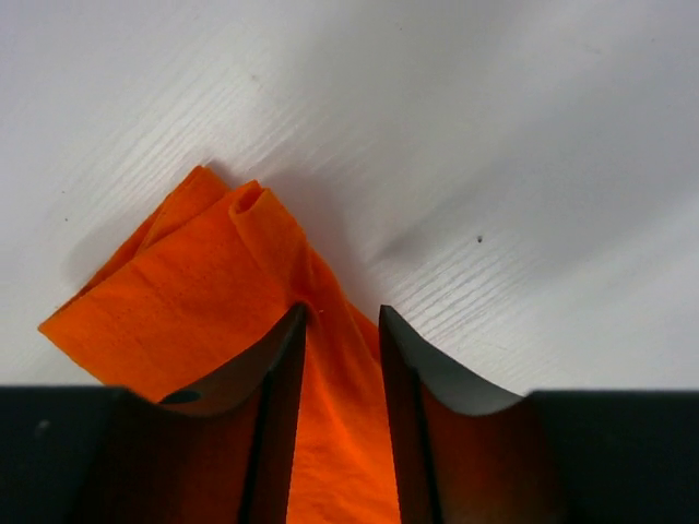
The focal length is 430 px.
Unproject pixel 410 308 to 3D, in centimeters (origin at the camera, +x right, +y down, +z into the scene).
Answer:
(2.4, 1.8, 17.5)

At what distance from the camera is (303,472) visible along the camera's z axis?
195mm

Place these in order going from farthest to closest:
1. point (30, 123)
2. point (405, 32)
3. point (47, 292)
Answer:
point (47, 292) > point (30, 123) > point (405, 32)

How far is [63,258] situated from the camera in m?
0.18

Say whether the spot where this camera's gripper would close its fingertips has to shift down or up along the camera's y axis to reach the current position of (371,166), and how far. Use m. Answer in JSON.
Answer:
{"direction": "up", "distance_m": 0.054}

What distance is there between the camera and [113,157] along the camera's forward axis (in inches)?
6.45

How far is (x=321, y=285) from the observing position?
0.16 m

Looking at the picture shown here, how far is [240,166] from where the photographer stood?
0.16m

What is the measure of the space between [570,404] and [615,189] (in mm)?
142

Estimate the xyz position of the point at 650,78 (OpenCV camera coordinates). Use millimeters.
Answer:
(96, -60, 135)

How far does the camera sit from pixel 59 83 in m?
0.15

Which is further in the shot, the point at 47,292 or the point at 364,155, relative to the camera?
the point at 47,292

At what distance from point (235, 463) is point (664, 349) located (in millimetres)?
181

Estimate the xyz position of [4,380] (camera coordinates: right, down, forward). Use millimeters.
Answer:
(-175, 59, 215)

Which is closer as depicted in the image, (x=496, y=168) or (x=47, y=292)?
(x=496, y=168)

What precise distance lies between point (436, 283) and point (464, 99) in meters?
0.07

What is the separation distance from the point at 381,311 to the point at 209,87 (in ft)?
0.33

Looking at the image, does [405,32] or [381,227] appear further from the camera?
[381,227]

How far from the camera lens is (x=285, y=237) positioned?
0.491 ft

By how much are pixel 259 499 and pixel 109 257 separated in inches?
5.69

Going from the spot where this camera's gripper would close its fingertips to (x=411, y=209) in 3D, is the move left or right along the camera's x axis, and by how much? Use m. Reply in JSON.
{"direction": "right", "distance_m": 0.026}

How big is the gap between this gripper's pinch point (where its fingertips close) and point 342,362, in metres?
0.03

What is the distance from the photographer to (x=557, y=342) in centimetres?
17.4

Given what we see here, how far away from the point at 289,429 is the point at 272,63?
117 mm

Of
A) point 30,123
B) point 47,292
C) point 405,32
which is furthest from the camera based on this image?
point 47,292

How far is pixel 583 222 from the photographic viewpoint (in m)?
0.15

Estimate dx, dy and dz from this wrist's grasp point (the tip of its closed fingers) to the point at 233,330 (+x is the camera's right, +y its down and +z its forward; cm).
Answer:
(-4.2, 0.7, 1.6)
